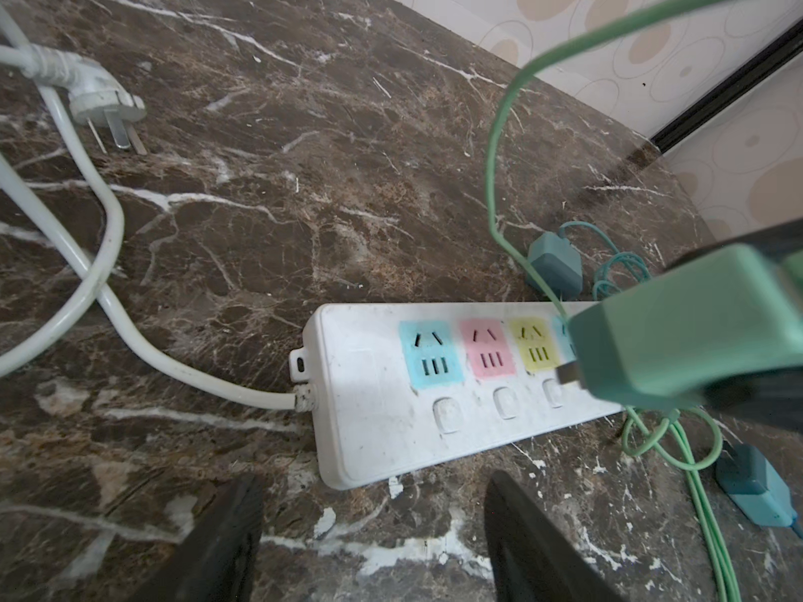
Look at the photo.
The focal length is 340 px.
1. State the up/down offset of the mint plug at column 695, row 339 from the gripper's pointing line in the gripper frame. No need to be exact.
Looks like 4 cm up.
2. Give me the side offset to the mint plug at column 695, row 339, measured from the fingertips. No need to be exact.
My estimate is 8 cm to the right.
3. Along the approach direction, how far is the strip at column 378, row 417 past the fingertips? No need to be exact.
I'd say 5 cm.
